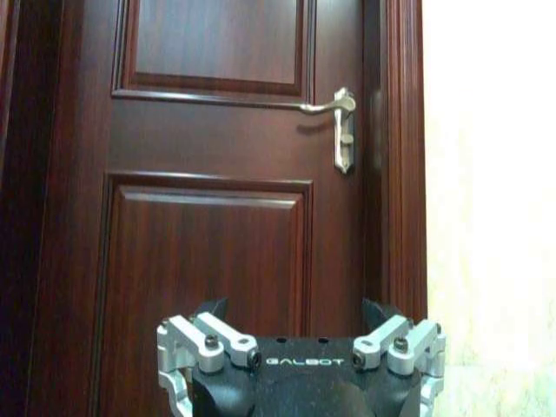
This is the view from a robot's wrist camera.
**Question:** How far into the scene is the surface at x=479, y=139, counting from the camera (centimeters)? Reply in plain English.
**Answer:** Relative to the camera, the surface at x=479, y=139 sits at a depth of 54.7 cm.

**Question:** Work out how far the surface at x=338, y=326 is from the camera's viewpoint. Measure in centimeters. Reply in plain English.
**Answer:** The z-distance from the camera to the surface at x=338, y=326 is 59.6 cm.

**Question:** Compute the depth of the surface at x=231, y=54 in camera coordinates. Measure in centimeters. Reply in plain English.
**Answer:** From the viewpoint of this photo, the surface at x=231, y=54 is 63.6 cm away.

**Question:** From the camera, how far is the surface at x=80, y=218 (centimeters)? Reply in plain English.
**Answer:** The depth of the surface at x=80, y=218 is 58.0 cm.

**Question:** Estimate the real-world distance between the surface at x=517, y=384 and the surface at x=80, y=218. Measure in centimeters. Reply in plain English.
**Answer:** The surface at x=517, y=384 and the surface at x=80, y=218 are 87.0 cm apart.

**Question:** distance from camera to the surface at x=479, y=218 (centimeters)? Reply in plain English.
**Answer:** The surface at x=479, y=218 sits 53.2 cm from the camera.

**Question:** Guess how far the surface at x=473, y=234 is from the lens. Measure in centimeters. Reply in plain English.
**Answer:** In camera coordinates, the surface at x=473, y=234 has a depth of 52.8 cm.

